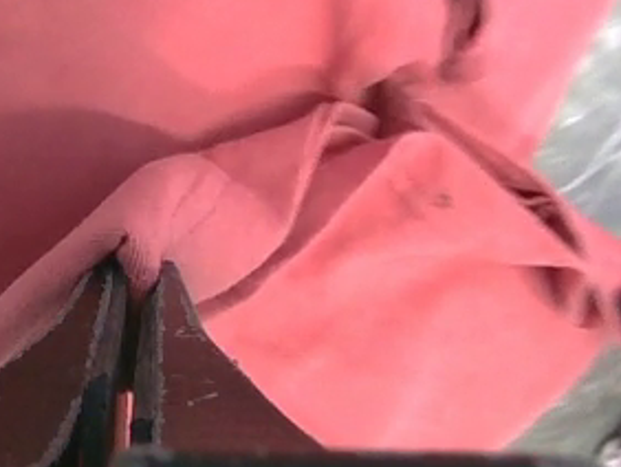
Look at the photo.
depth reading for the spot at pixel 93,73 = 0.189 m
depth reading for the spot at pixel 82,388 = 0.088 m
depth reading for the spot at pixel 181,139 = 0.213 m
depth reading for the spot at pixel 527,254 = 0.275 m
depth reading for the spot at pixel 93,408 = 0.083 m
depth reading for the spot at pixel 545,36 = 0.295 m
